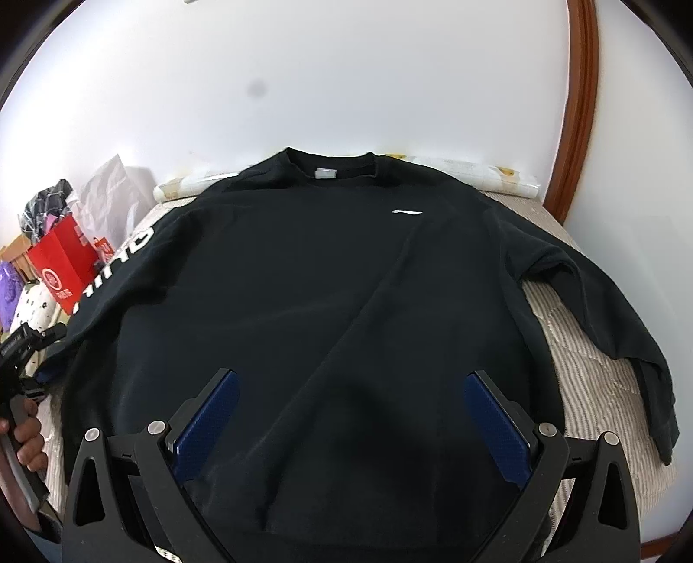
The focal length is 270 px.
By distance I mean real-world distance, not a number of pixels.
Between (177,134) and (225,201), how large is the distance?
0.265 metres

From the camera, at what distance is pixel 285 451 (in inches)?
6.13

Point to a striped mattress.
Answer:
(585, 381)

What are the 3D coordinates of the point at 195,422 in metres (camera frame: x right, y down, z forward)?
(-0.051, 0.042, 0.070)

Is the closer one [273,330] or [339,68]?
[273,330]

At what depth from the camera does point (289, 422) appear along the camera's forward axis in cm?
17.1

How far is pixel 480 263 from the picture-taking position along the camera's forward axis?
0.296m

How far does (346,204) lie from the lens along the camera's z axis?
0.410 meters

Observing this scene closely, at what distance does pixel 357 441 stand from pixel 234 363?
12.1cm

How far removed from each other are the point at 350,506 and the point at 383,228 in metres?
0.325

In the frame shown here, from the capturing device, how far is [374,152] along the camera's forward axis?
485mm

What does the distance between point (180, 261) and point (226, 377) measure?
28.5 cm

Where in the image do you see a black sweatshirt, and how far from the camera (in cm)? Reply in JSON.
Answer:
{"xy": [329, 269], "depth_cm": 29.7}

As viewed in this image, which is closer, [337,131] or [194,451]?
[194,451]

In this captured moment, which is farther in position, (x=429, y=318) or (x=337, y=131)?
(x=337, y=131)

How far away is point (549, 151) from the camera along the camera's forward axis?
0.429m

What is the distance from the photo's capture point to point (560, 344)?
0.240m

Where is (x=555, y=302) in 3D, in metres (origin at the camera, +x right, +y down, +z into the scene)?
(0.275, 0.010, 0.278)

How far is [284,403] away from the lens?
0.606 ft
